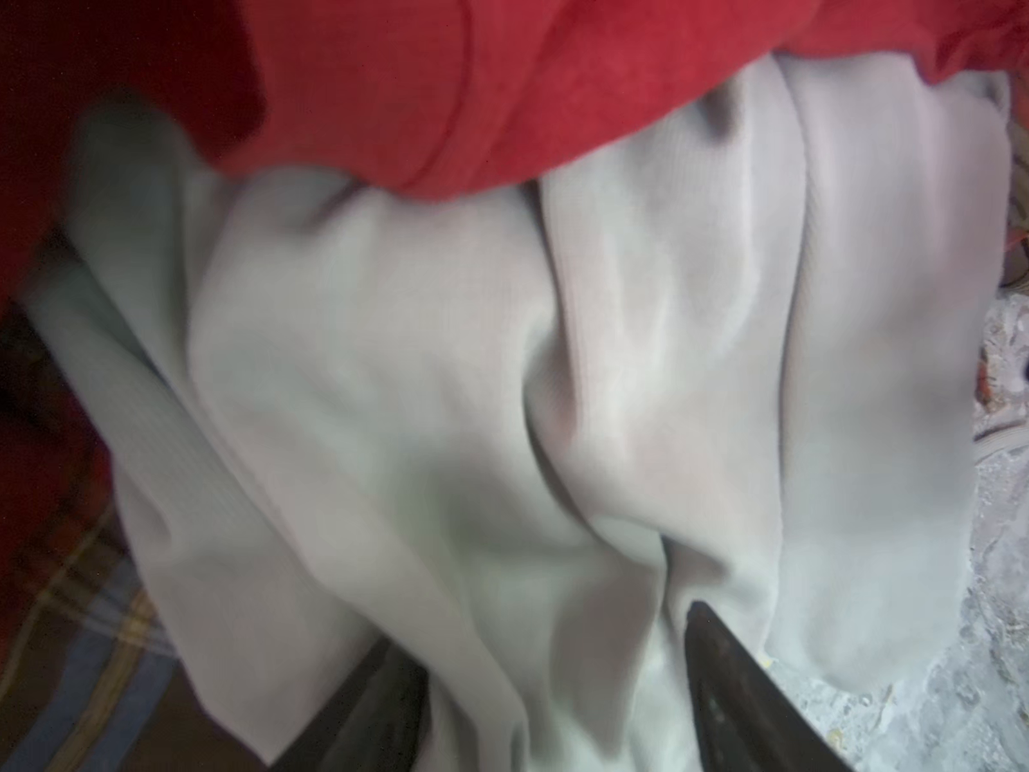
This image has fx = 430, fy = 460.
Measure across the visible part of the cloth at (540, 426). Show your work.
Actual size ≈ 18.1 cm
Edge pixels: (113, 459), (968, 395)
Size in pixels = √((968 − 113)² + (459 − 395)²) = 857 px
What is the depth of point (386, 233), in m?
0.063
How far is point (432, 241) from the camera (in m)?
0.065
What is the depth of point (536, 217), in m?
0.072
